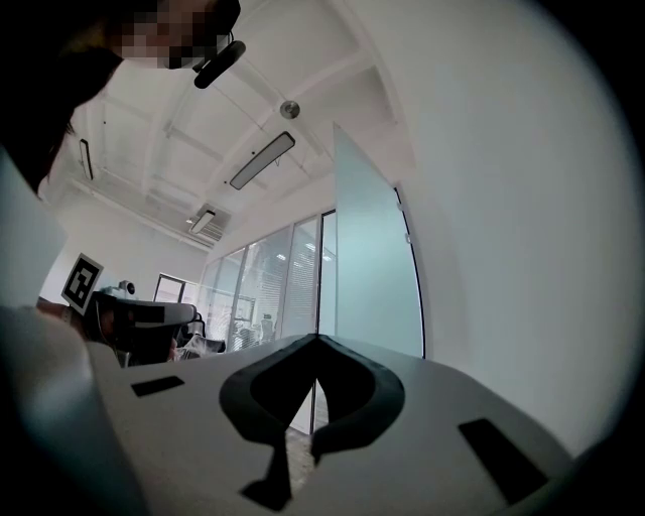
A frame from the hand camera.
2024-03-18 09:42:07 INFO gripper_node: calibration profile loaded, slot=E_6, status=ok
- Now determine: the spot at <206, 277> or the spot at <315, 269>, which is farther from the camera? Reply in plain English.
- Looking at the spot at <206, 277> and the spot at <315, 269>, the one further back is the spot at <206, 277>.
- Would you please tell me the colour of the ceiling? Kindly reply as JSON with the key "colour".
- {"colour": "white"}
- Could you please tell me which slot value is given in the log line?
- The slot is E_6.
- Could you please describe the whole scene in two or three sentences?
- This is a wide-angle view from a gripper's camera inside a bright room with white walls and a white ceiling with exposed beams. A glass partition and a frosted glass panel stand in the background, and a person with a blurred face leans in at the upper left. A black-and-white square marker and some dark equipment are visible on the left.
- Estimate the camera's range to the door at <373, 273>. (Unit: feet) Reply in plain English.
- The distance from the camera to the door at <373, 273> is 1.8 feet.
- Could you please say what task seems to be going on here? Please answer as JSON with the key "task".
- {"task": "unclear; a person is leaning close to the gripper, but no object is plainly being handled"}
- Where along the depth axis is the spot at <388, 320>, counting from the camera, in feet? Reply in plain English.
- From where the picture was taken, the spot at <388, 320> is about 1.8 feet away.
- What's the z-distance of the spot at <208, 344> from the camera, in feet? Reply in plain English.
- Measured from the camera, the spot at <208, 344> is 3.7 feet away.
